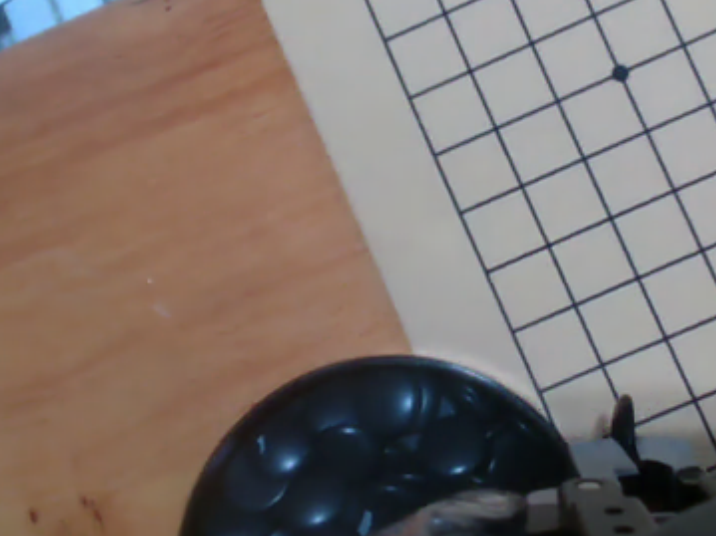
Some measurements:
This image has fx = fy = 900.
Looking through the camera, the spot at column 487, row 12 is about 0.32 meters away.
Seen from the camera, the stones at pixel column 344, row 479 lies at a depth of 0.28 meters.
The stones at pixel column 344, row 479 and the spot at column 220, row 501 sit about 0.04 meters from each other.
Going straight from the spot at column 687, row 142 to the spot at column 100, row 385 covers 0.22 meters.
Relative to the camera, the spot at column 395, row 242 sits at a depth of 0.32 meters.
